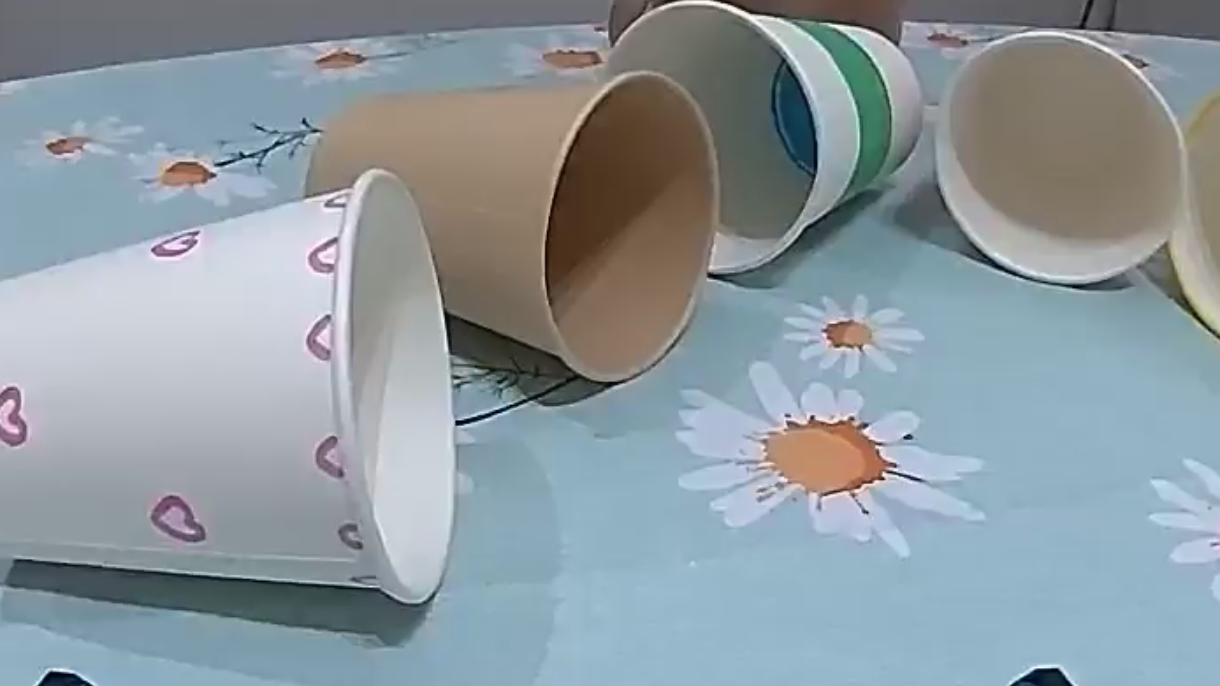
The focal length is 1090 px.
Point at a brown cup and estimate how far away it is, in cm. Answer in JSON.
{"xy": [533, 213], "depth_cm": 21.4}
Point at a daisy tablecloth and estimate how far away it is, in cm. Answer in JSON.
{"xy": [589, 637], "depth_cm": 18.6}
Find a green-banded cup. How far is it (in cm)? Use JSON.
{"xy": [777, 127], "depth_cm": 28.3}
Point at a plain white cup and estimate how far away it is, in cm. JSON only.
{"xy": [1059, 155], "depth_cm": 29.2}
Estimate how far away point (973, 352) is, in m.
0.26
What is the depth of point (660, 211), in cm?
27.2
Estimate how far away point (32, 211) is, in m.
0.34
